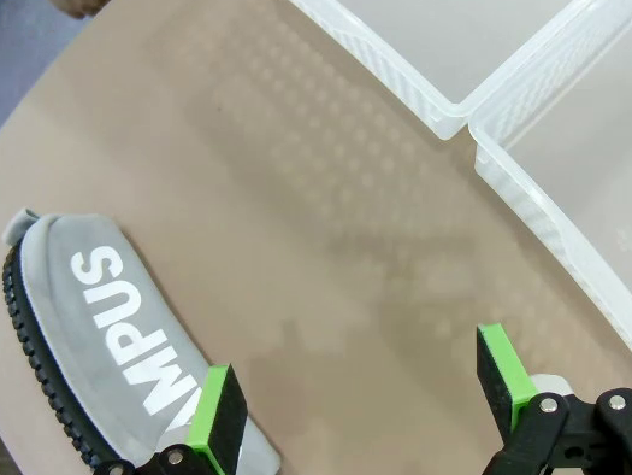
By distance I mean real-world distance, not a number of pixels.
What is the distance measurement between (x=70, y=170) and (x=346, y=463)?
0.26 metres

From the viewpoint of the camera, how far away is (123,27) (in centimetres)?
27.8

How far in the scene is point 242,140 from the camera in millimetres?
256

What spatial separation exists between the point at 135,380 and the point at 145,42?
0.22 metres

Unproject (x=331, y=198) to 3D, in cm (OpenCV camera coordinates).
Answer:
(0.9, -2.2, 24.6)

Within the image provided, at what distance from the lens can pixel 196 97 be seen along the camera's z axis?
0.864ft

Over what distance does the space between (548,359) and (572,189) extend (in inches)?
4.04

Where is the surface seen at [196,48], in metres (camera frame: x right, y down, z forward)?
(-0.081, -0.126, 0.269)

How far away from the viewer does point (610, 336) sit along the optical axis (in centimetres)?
21.5

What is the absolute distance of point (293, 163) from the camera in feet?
0.82

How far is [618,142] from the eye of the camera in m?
0.23

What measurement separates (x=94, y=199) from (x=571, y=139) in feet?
1.01

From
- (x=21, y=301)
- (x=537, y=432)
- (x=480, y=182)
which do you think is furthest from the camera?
(x=480, y=182)

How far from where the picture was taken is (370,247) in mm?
241

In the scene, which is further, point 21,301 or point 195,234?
point 195,234

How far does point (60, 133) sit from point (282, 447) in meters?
0.26

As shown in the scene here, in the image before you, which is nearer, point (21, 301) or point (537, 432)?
point (537, 432)

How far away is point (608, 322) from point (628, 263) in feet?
0.13

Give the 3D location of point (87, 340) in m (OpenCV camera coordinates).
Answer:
(-0.114, 0.051, 0.194)

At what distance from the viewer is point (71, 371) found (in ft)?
0.57

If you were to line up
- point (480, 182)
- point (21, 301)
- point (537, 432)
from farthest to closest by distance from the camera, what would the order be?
point (480, 182) → point (21, 301) → point (537, 432)

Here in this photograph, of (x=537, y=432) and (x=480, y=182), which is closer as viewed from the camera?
(x=537, y=432)

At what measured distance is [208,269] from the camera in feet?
0.81
